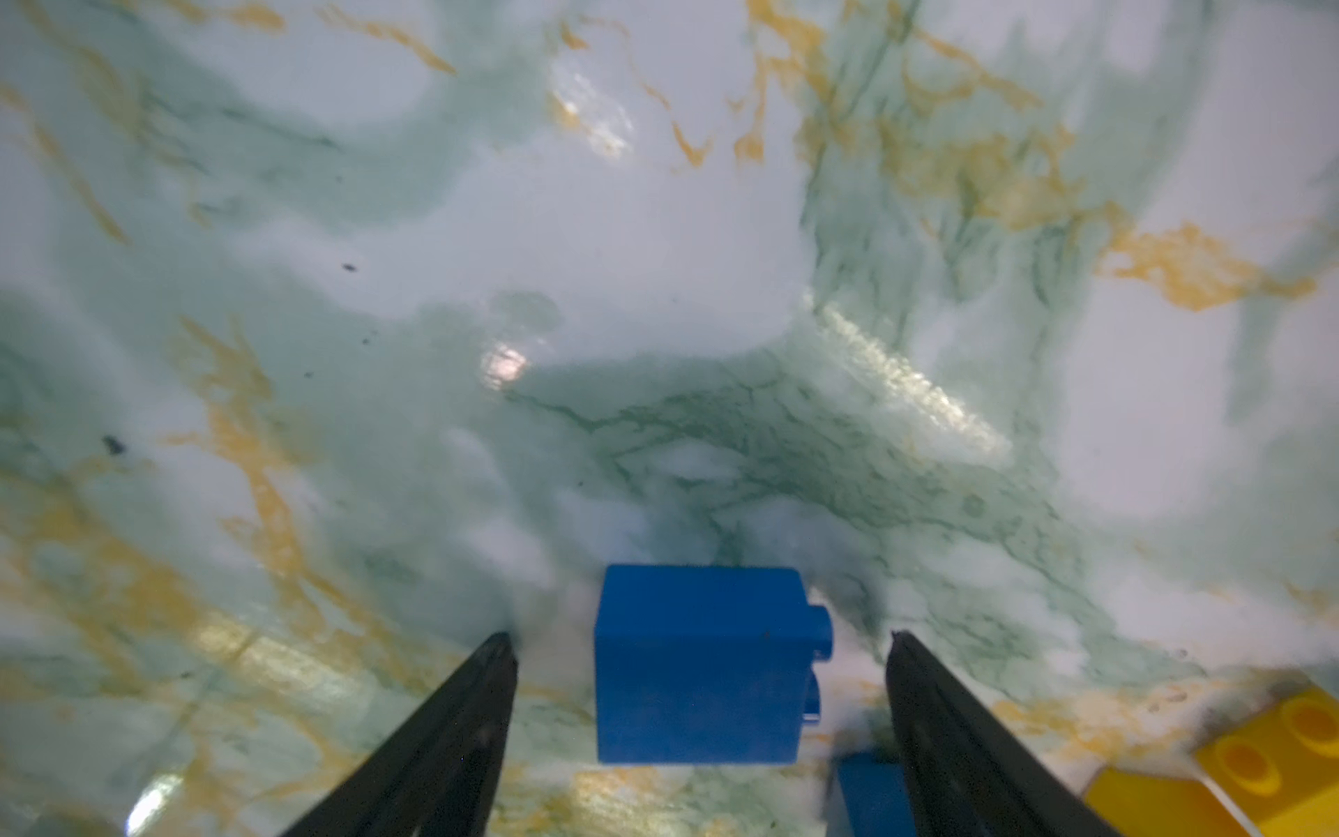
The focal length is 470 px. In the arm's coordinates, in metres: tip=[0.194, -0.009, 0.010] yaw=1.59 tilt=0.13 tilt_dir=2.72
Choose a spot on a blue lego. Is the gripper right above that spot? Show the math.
Blue lego: at (699, 667)
Spot straight below the gripper: (691, 661)
Offset right in the image: about 0.000 m
Offset up in the image: about 0.009 m
Image right, in the arm's axes = (cos(yaw), sin(yaw)) = (cos(1.59), sin(1.59)) = (-0.019, 1.000)
Image up, in the arm's axes = (-sin(yaw), cos(yaw)) = (-1.000, -0.019)
Move = offset right * image right + offset up * image up = 0.000 * (-0.019, 1.000) + 0.009 * (-1.000, -0.019) = (-0.009, 0.000) m
Target = tip + move = (0.194, -0.009) + (-0.009, 0.000) = (0.185, -0.009) m
Distance to move = sqrt((-0.009)^2 + 0.000^2) = 0.009 m
Lined up (within 0.02 m)? 0.009 < 0.02, so yes
